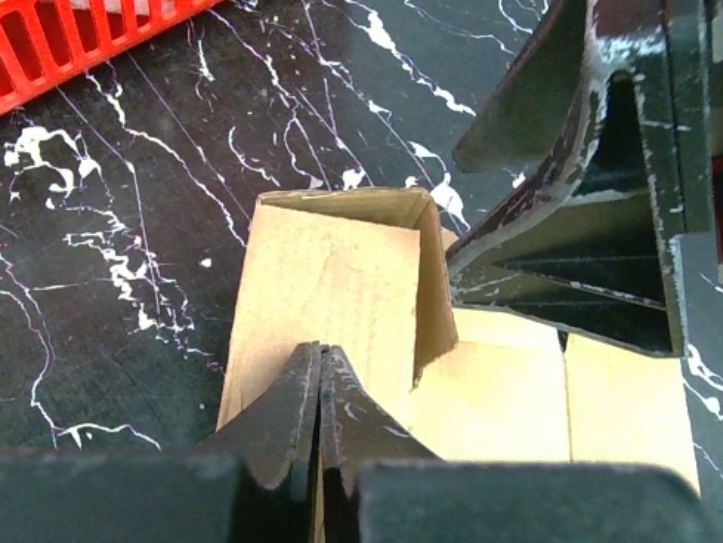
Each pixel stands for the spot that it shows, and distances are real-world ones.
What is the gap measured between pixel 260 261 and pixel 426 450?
0.094 metres

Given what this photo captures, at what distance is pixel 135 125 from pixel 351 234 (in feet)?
0.528

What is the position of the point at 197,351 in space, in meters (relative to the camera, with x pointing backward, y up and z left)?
(-0.236, -0.033, 0.069)

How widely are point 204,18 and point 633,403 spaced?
28.8cm

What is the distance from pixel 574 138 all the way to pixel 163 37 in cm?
24.9

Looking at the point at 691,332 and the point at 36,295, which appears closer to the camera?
the point at 36,295

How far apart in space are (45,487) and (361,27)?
1.087 feet

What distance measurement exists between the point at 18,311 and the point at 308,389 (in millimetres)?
179

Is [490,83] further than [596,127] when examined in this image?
Yes

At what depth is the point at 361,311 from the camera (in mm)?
160

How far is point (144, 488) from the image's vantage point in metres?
0.031

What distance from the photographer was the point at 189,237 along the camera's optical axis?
0.256m

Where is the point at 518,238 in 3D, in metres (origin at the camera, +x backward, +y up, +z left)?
(-0.163, 0.009, -0.043)

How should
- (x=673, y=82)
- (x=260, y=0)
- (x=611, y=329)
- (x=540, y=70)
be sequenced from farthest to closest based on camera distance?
(x=260, y=0) > (x=540, y=70) > (x=611, y=329) > (x=673, y=82)

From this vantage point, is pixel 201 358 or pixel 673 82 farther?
pixel 201 358

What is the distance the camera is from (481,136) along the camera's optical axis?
0.738ft

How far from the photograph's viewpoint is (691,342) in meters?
0.285

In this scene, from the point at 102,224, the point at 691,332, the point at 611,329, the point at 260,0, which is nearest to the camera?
the point at 611,329

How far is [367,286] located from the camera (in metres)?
0.163

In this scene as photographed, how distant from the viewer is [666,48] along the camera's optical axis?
0.094 m

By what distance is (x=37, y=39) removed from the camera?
22.8cm

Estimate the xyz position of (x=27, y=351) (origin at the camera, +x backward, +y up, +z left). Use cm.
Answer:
(-22.3, -3.2, 13.5)

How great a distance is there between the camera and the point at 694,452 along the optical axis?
0.861 feet
